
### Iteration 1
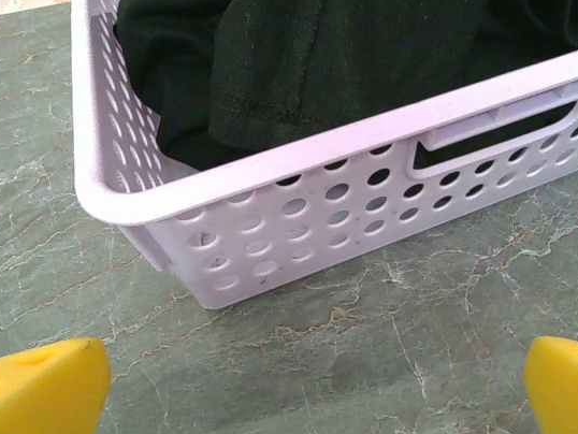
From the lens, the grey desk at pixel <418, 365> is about 0.15 m away.
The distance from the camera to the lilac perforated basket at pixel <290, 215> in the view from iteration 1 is 0.13 m.
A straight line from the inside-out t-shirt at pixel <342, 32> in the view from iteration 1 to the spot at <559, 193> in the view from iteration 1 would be 0.12 m long.

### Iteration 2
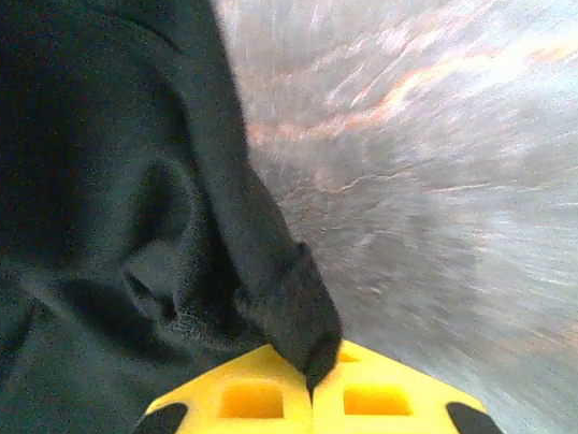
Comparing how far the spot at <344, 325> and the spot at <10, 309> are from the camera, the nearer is the spot at <344, 325>.
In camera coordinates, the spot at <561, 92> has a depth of 0.14 m.

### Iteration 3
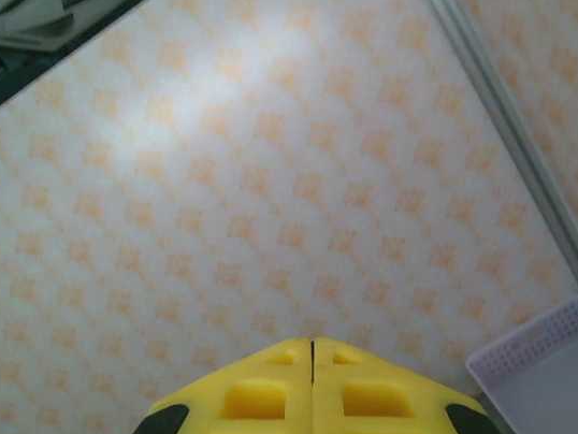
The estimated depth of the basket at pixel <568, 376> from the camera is 0.72 m.
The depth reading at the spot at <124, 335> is 0.85 m.
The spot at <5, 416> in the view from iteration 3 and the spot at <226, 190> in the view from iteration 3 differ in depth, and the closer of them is the spot at <226, 190> in the view from iteration 3.

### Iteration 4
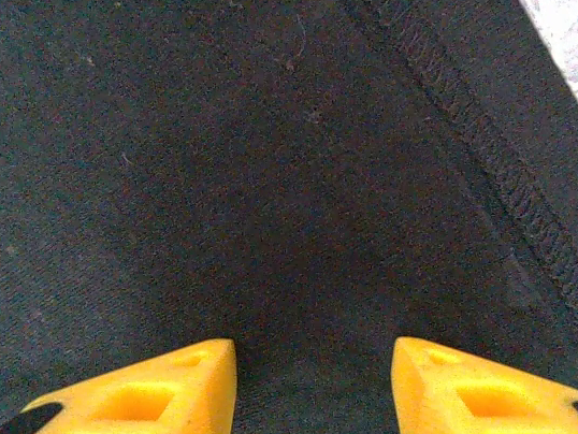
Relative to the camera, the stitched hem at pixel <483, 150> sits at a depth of 0.08 m.

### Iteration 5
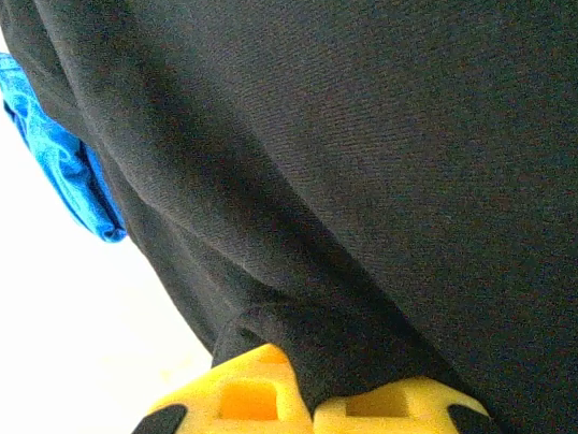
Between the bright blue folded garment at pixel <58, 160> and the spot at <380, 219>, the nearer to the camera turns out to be the spot at <380, 219>.
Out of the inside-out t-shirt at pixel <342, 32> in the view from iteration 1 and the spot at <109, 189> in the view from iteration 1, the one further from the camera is the inside-out t-shirt at pixel <342, 32> in the view from iteration 1.
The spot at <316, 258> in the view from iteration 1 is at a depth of 0.17 m.
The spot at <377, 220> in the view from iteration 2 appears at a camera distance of 0.17 m.
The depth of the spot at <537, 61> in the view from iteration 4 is 0.07 m.
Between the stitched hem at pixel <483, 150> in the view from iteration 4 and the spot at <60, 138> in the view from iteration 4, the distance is 0.08 m.
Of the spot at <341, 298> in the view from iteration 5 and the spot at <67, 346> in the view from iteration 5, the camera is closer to the spot at <341, 298> in the view from iteration 5.
